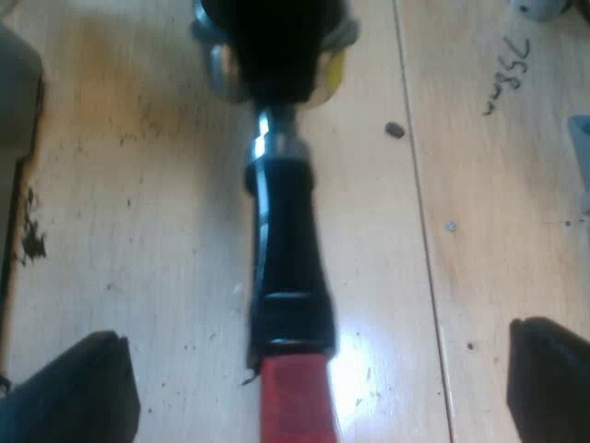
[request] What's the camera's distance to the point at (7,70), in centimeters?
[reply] It's roughly 32.0 centimeters from the lens.
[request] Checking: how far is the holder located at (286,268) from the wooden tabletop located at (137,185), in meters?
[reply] Best guess: 0.203 meters.
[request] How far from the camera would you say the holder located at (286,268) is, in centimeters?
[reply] I'd estimate 16.6 centimeters.
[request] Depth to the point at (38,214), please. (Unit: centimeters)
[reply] 33.3 centimeters from the camera.
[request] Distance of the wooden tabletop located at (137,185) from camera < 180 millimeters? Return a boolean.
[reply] False
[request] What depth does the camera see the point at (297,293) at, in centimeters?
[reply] Looks like 16.2 centimeters.
